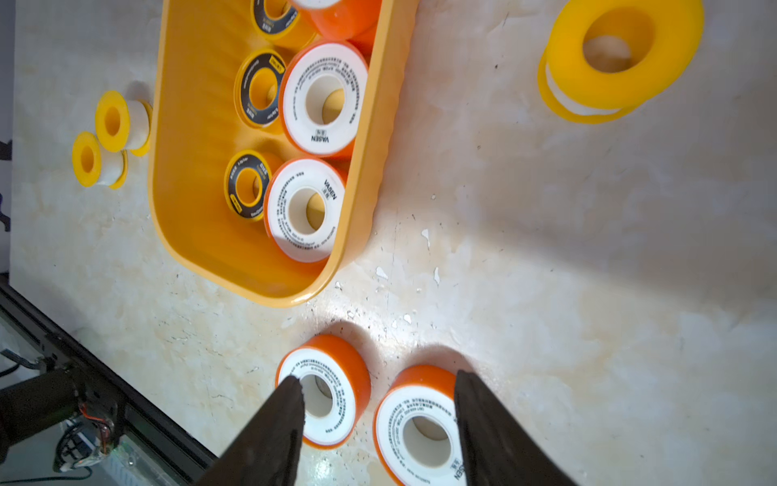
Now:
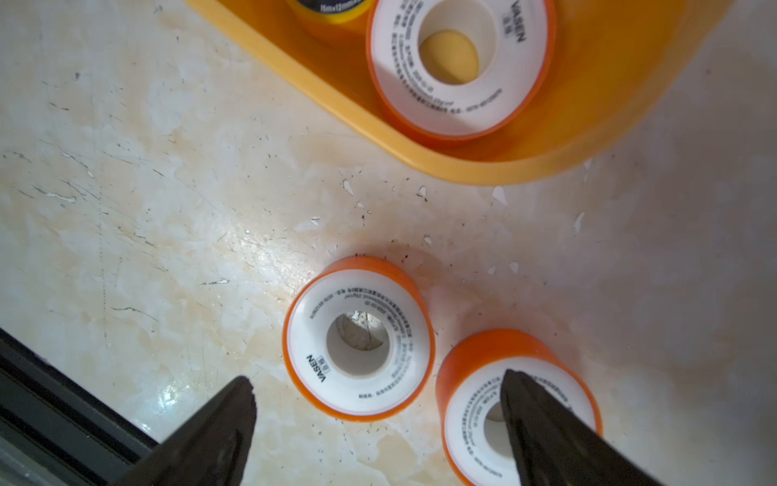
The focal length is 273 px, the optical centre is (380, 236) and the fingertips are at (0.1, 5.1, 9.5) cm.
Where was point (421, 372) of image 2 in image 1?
[353, 410]
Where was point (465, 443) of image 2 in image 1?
[396, 457]
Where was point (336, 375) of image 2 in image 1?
[310, 419]
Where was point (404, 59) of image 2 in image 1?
[286, 229]
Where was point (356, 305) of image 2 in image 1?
[308, 371]
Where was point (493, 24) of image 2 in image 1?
[319, 195]
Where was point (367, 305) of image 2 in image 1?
[312, 369]
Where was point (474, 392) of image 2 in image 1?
[389, 418]
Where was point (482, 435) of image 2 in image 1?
[405, 450]
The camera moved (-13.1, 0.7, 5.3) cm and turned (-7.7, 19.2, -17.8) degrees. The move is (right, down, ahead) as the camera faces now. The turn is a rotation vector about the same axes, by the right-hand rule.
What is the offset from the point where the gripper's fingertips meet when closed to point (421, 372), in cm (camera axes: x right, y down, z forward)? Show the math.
Match in image 1: (353, 410)
Lens distortion: small
With the camera's turn undone = (353, 410) rotated by (7.7, -19.2, 17.8) degrees = (209, 349)
Parallax in x = 209 - 421 = -212 px
Pixels from centre = 209 - 380 = -171 px
Depth = (focal length · move right - pixels from centre · move ahead) / parallax = (273 · (-13.1) - (-171) · 5.3) / (-212) = (-3576.3 - (-906.3)) / (-212) = -2670 / (-212) = 12.6 cm
Right of the camera ≈ 1.9 cm
Down from the camera ≈ 5.9 cm
Offset = (right, down, depth) - fingertips = (1.9, 5.9, 12.6) - (0.1, 5.1, 9.5) = (1.8, 0.8, 3.1) cm
Would closing now pinch that exact spot? no
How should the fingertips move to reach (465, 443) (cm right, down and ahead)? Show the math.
Match in image 1: (396, 457)
Lens distortion: small
With the camera's turn undone = (396, 457) rotated by (7.7, -19.2, 17.8) degrees = (244, 397)
Parallax in x = 244 - 465 = -221 px
Pixels from centre = 244 - 380 = -136 px
Depth = (focal length · move right - pixels from centre · move ahead) / parallax = (273 · (-13.1) - (-136) · 5.3) / (-221) = (-3576.3 - (-720.8)) / (-221) = -2855.5 / (-221) = 12.9 cm
Right of the camera ≈ 4.0 cm
Down from the camera ≈ 9.1 cm
Offset = (right, down, depth) - fingertips = (4.0, 9.1, 12.9) - (0.1, 5.1, 9.5) = (3.9, 4.0, 3.4) cm
Would closing now pinch that exact spot? no
